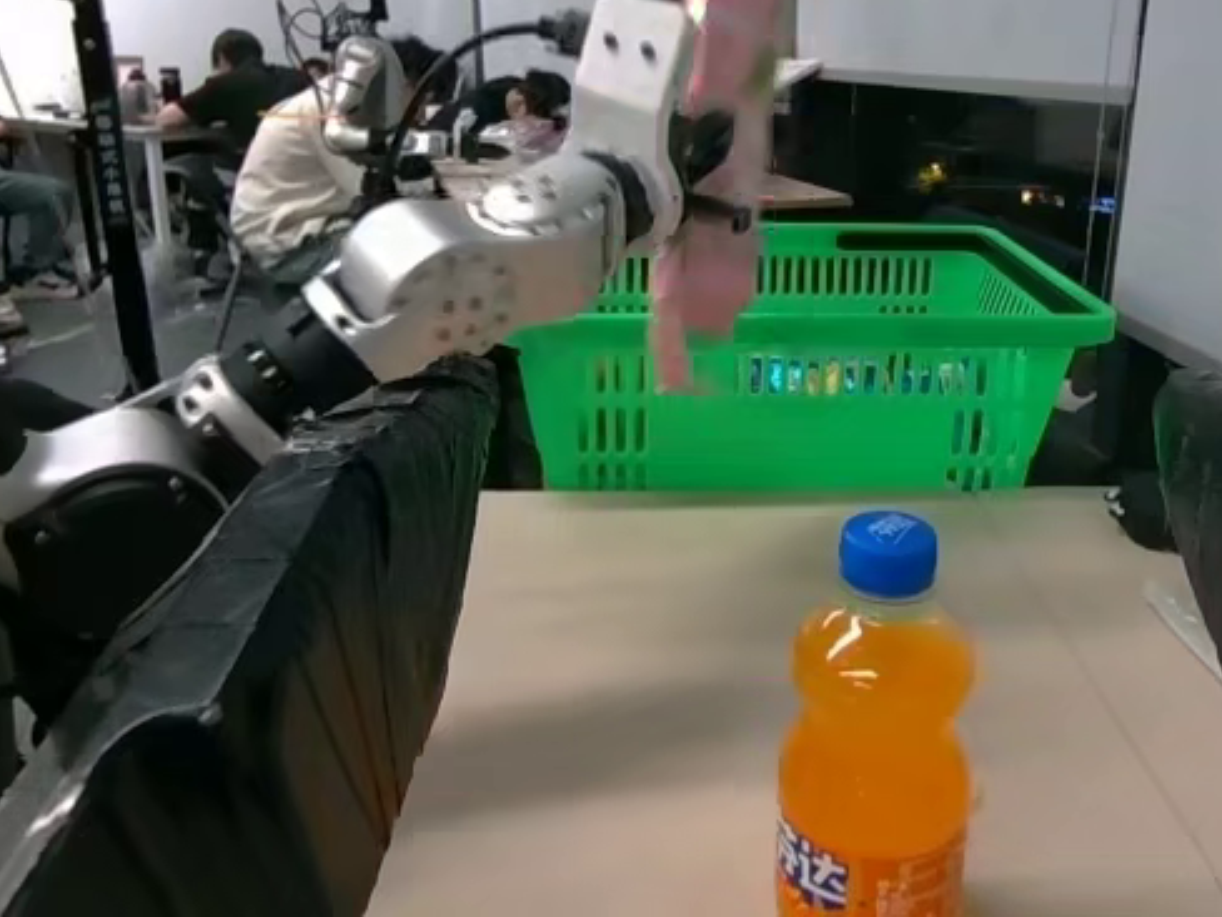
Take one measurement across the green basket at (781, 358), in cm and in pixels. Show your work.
Real span ≈ 34.4 cm
Opposite edges: (524, 358), (1070, 358)
Apparent span = 1070 - 524 = 546 px
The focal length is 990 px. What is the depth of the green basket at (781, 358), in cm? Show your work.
Depth = focal length × real span / apparent span = 990 × 34.4 / 546 = 62.4 cm
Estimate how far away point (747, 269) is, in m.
0.527
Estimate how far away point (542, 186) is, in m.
0.391
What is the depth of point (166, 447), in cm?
32.7
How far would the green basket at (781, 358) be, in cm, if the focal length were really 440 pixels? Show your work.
Depth = focal length × real span / apparent span = 440 × 34.4 / 546 = 27.7 cm
